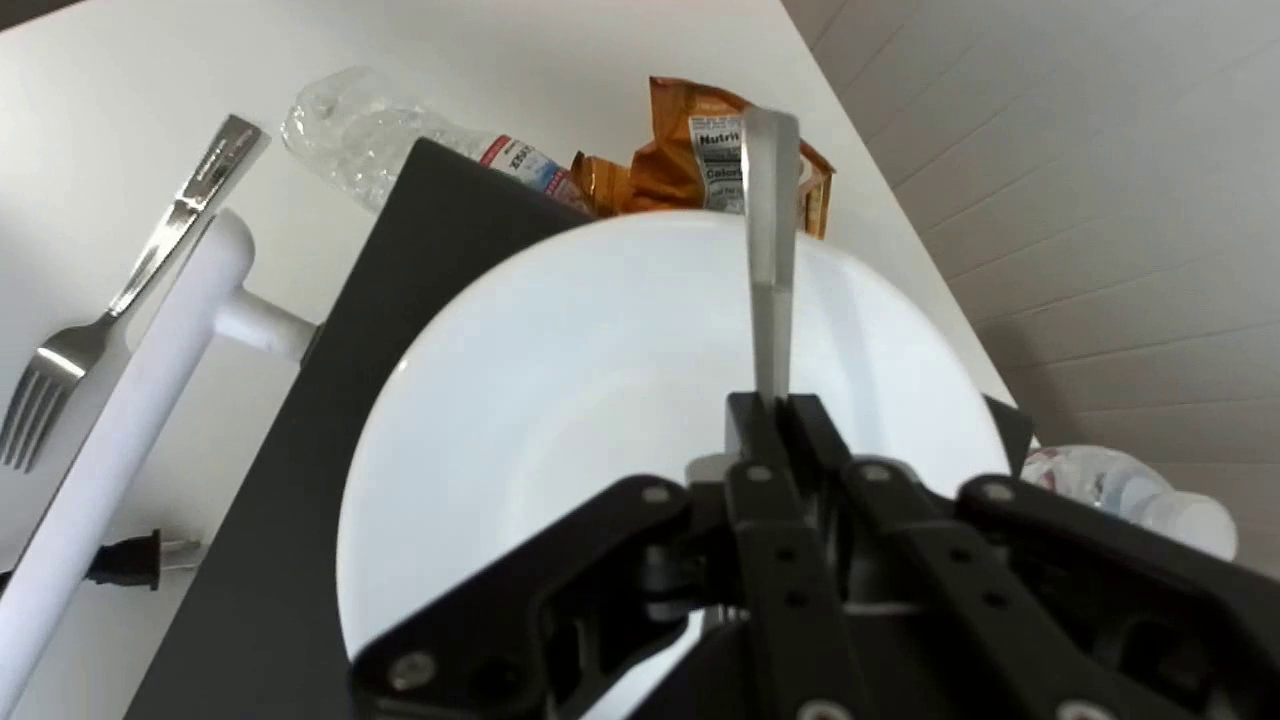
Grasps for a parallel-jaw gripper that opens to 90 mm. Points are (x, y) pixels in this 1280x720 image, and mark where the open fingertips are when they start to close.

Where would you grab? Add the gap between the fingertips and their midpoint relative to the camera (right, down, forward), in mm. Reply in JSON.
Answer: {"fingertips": [[411, 262], [576, 459]], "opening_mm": 68, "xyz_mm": [-40, -1, 191]}

